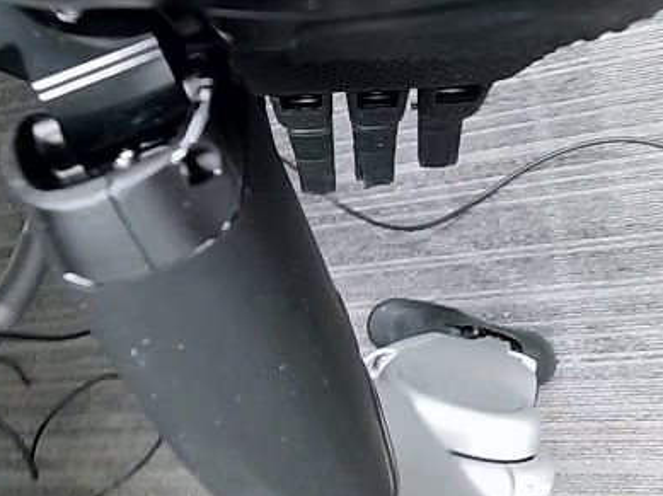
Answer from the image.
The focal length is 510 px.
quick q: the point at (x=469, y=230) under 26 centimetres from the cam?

nope

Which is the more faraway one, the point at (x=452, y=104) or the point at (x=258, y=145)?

the point at (x=452, y=104)

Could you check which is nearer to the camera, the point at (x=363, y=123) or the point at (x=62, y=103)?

the point at (x=62, y=103)

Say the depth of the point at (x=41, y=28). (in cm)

around 6.2 centimetres

